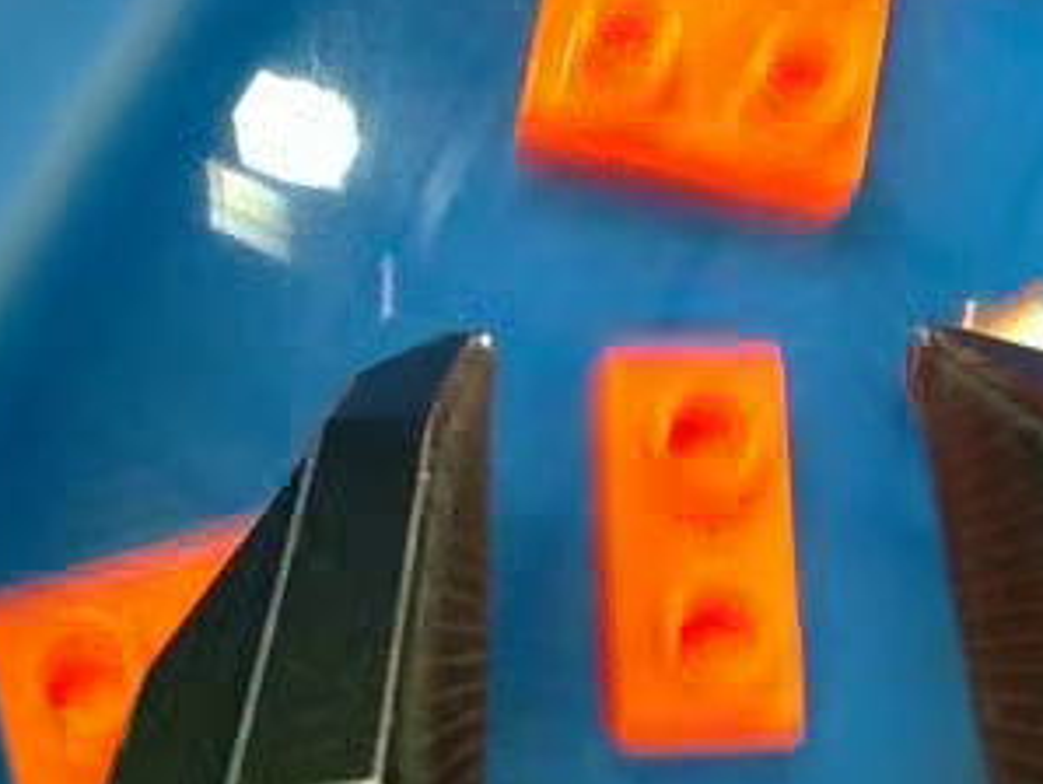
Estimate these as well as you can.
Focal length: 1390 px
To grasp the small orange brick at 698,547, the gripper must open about 1.7 cm.
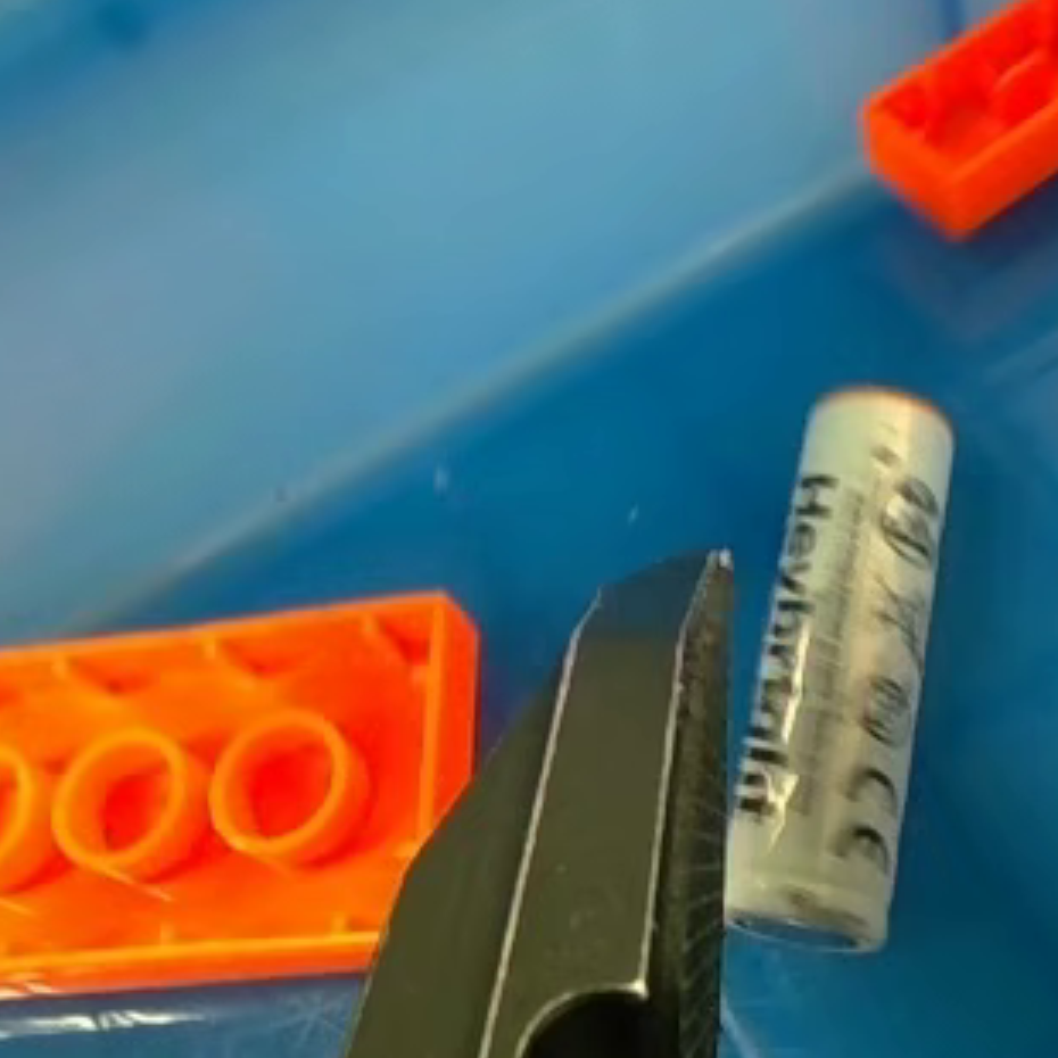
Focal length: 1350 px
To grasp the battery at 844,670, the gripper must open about 1.5 cm.
